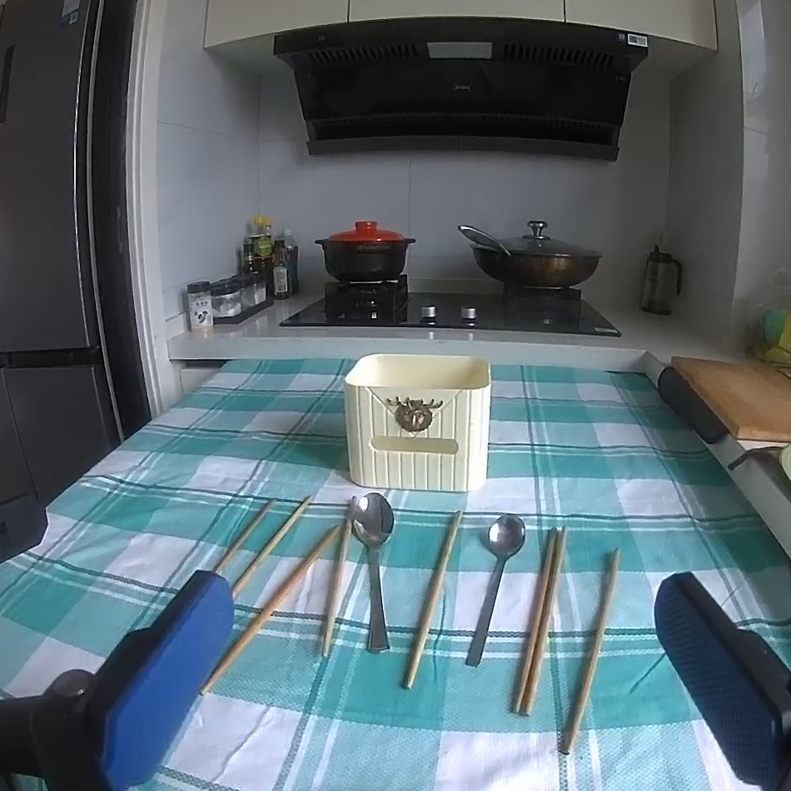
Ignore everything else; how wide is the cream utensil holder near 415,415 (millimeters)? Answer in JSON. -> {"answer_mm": 159}
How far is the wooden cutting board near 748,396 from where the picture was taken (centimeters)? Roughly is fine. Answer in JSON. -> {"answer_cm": 67}
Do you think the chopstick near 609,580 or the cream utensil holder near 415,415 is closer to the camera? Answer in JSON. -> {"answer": "chopstick"}
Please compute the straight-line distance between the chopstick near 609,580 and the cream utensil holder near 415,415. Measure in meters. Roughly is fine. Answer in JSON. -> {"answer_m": 0.26}
